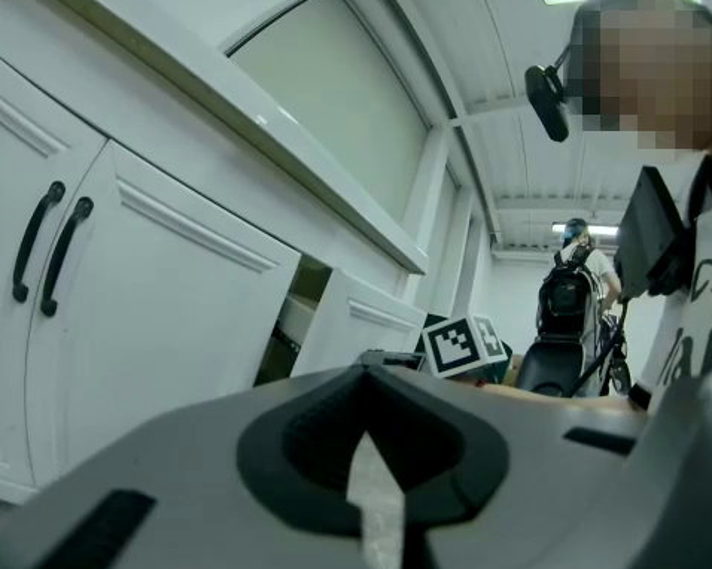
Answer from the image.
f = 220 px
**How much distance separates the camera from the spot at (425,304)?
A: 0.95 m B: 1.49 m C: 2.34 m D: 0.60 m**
C

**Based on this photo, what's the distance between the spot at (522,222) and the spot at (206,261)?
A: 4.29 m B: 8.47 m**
A

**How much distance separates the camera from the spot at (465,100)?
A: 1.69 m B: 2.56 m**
A

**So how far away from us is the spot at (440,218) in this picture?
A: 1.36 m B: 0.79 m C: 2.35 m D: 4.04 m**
C

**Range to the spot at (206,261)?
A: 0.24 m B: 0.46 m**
A

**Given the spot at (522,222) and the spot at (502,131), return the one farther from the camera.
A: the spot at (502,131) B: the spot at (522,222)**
B

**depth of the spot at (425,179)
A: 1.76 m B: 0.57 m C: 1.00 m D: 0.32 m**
A

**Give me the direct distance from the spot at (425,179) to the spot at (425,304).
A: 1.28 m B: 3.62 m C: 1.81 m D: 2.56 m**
A

